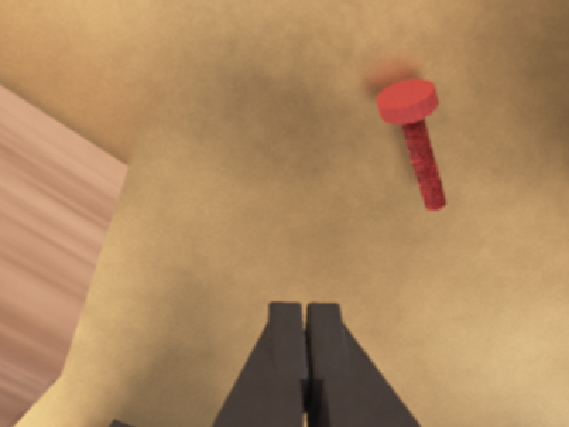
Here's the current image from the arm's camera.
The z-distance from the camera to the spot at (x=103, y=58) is 12.1 cm.
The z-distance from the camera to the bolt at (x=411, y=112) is 11.9 cm.
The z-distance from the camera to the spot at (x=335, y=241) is 15.1 cm.
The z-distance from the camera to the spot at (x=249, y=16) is 11.8 cm.
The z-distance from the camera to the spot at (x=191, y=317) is 16.3 cm.
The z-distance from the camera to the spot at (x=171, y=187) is 13.9 cm.
